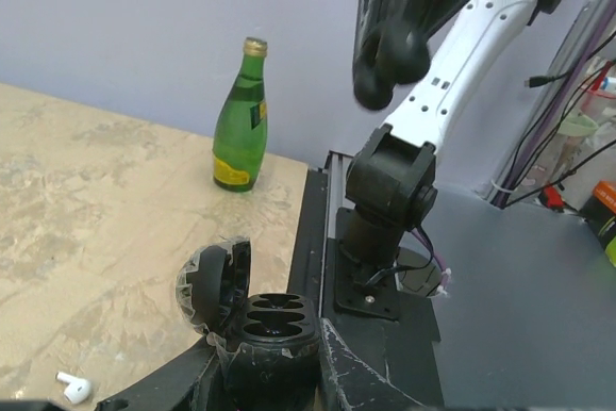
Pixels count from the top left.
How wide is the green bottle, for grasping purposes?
It's about 2.2 inches across.
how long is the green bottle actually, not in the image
It measures roughly 7.2 inches.
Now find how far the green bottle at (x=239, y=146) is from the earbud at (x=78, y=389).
Just about 13.4 inches.
